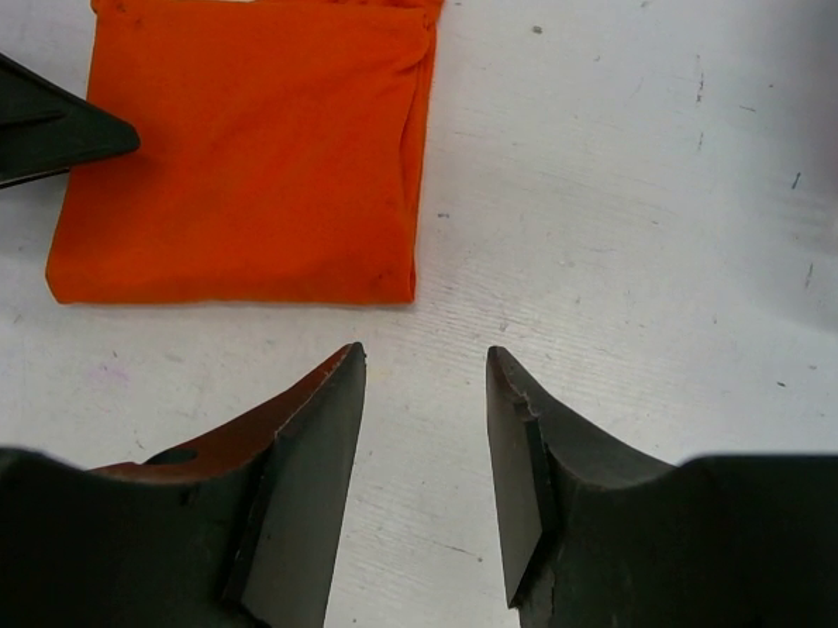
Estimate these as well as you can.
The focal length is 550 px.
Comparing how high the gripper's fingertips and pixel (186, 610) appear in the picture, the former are higher.
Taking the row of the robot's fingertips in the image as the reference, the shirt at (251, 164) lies above it.
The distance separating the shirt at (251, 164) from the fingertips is 9.0 in.
